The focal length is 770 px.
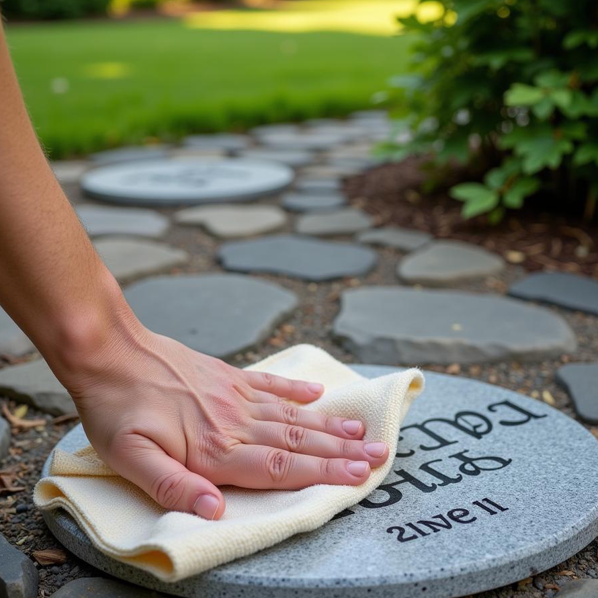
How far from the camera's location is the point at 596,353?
1.96m

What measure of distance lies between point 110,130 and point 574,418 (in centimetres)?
363

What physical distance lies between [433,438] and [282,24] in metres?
14.2

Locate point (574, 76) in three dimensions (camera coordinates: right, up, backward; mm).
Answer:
(908, 735, -2527)

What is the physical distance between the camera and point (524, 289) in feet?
7.65

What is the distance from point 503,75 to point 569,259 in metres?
0.76

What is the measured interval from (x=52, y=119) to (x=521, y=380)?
3.75 metres

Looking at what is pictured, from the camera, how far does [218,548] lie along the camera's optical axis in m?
1.02

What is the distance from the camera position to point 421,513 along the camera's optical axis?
1.18 m

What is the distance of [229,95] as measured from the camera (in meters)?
5.78

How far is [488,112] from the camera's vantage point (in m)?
2.91

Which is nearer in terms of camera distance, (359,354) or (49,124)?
(359,354)

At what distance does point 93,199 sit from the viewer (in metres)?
3.41

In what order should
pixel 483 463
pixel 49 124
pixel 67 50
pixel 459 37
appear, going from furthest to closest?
pixel 67 50, pixel 49 124, pixel 459 37, pixel 483 463

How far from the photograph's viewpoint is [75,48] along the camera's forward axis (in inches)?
387

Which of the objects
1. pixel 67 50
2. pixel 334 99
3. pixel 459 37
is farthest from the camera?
pixel 67 50

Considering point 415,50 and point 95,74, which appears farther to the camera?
point 95,74

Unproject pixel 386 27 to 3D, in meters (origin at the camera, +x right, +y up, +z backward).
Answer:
(1.52, 4.72, -13.29)

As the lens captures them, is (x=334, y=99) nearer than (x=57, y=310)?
No

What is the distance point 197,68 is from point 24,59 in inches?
85.1

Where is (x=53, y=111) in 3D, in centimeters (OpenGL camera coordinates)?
(-158, 120, -493)

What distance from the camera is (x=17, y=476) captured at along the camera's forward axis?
1444 mm

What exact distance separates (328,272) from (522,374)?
825mm
